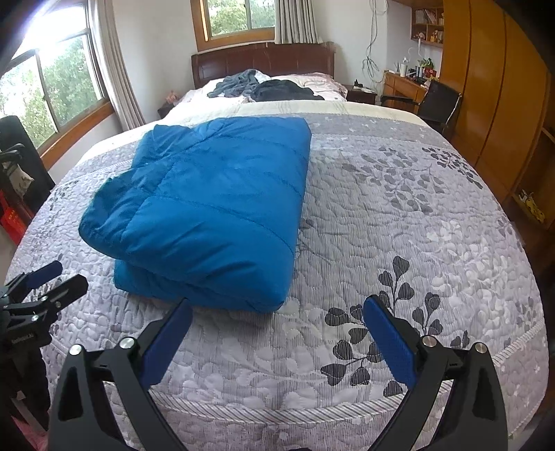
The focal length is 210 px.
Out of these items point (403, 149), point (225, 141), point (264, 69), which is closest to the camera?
point (225, 141)

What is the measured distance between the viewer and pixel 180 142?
24.2cm

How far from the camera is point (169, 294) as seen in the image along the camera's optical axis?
20.1 cm

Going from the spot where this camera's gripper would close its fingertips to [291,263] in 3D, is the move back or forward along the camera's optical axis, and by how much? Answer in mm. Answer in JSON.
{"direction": "forward", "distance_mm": 54}

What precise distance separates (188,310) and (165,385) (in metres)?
0.147

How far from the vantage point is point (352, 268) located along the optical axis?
0.237 m

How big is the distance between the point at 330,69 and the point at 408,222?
9.017 ft

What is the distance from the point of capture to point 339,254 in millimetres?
249

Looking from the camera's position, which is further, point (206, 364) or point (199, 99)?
point (199, 99)

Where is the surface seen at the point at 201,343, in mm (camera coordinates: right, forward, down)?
(-80, 193, 112)

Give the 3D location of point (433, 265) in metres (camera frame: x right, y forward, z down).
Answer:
(0.206, 0.225, 0.039)

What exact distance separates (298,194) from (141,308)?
23.4 cm

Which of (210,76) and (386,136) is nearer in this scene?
(386,136)

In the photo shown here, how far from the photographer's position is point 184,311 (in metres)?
0.102

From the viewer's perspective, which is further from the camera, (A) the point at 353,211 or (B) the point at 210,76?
(B) the point at 210,76

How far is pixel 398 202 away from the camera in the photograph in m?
0.299

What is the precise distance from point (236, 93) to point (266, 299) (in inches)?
89.68

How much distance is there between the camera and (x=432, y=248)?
0.791 feet

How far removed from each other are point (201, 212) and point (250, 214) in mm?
41

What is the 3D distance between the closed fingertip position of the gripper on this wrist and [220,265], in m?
0.053

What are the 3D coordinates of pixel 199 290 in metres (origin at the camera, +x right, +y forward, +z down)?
(-0.073, 0.186, 0.051)

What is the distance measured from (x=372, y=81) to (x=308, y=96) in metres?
2.197

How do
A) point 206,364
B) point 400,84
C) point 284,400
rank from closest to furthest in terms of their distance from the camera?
point 284,400 < point 206,364 < point 400,84

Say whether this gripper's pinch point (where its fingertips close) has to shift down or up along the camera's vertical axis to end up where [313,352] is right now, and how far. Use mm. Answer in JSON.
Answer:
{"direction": "down", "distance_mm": 77}

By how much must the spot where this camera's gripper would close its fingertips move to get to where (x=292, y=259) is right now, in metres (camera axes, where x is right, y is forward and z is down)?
(0.012, 0.057, -0.017)

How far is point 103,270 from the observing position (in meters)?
0.251

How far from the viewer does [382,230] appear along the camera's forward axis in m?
0.267
